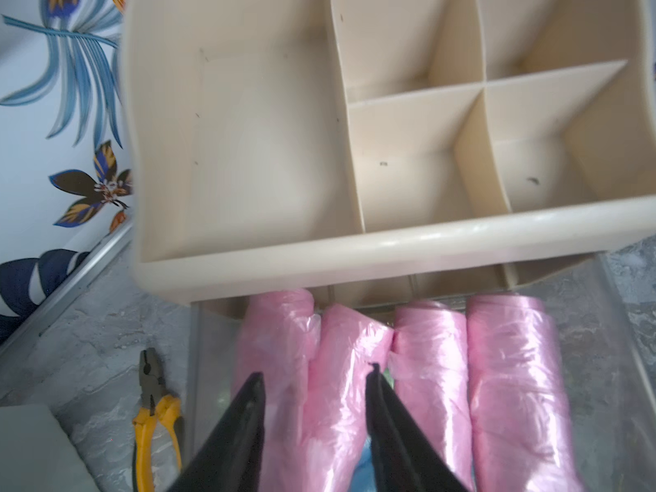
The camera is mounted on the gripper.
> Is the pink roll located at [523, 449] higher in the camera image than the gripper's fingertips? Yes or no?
no
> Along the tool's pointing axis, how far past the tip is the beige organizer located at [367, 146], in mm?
approximately 67 millimetres
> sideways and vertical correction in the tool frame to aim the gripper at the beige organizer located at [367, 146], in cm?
2.3 centimetres right, then 6.4 centimetres up
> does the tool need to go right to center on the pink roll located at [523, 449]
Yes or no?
yes
